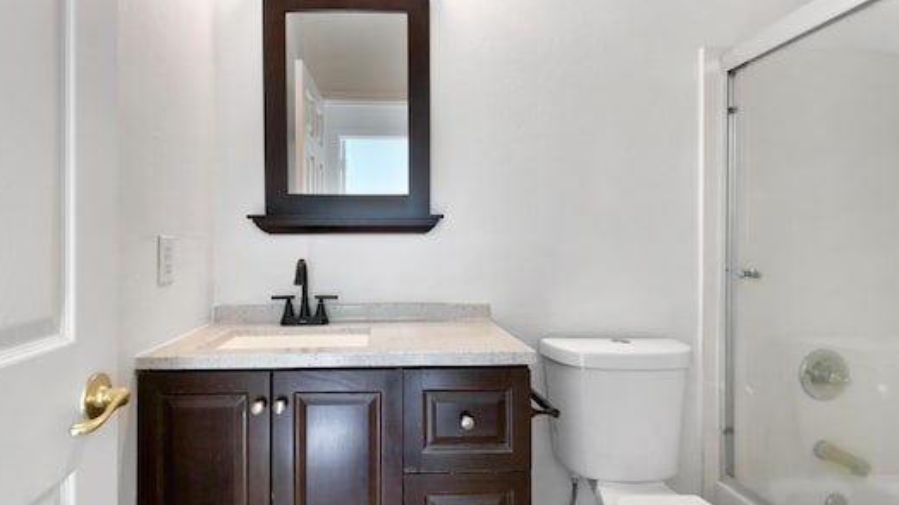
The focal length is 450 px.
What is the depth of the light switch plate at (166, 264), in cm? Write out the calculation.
Opposite edges: (165, 235), (165, 287)
Physical span ≈ 13.3 cm
Apparent span = 287 − 235 = 52 px
Depth = focal length × physical span ÷ apparent span = 450 × 13.3 ÷ 52 = 115.1 cm
